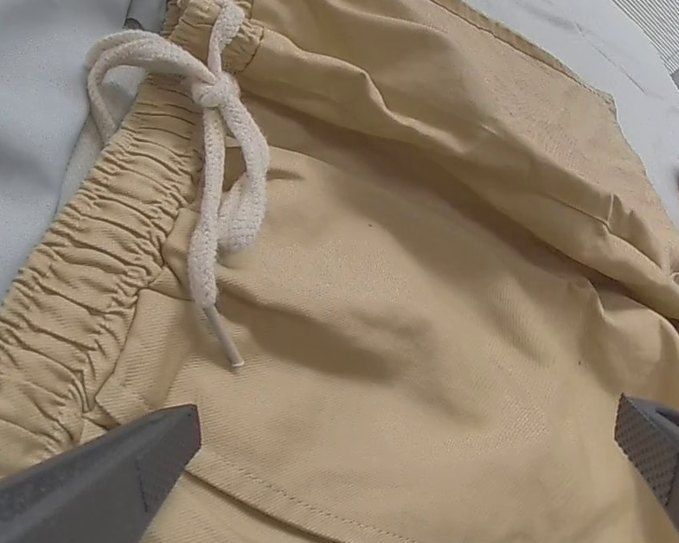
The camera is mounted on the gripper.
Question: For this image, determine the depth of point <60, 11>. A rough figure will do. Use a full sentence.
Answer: The distance from the camera to point <60, 11> is 0.13 m.

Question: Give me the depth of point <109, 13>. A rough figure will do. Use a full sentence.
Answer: Point <109, 13> has a depth from the camera of 0.14 m.

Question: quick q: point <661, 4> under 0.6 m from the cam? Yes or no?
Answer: no

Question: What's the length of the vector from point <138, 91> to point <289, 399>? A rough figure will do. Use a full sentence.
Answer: The actual distance between point <138, 91> and point <289, 399> is close to 0.12 m.

